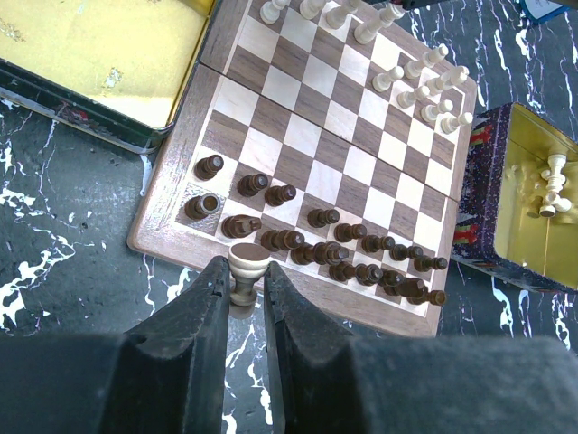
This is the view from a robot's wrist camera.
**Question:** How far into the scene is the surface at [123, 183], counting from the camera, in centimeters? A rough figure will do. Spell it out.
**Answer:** twenty-seven centimetres

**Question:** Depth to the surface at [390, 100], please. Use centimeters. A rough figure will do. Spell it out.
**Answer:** thirty-eight centimetres

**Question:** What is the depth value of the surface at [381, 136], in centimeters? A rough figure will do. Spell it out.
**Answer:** thirty-seven centimetres

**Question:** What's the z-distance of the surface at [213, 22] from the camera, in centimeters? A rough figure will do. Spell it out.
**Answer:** twenty-nine centimetres

